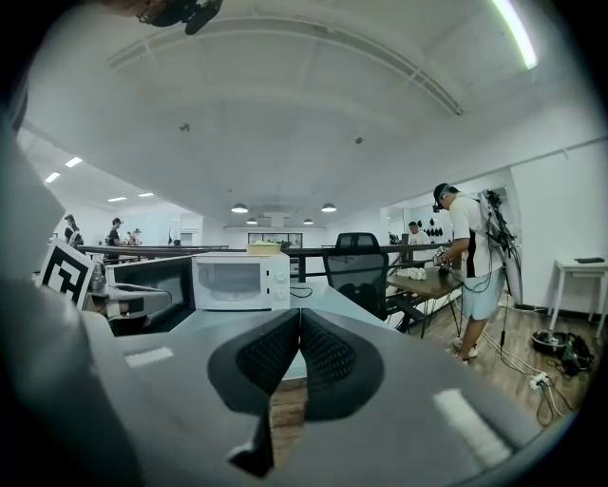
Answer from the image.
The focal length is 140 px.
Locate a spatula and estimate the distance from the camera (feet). Can't see any spatula.
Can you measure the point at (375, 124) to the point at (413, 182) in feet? 5.1 feet.
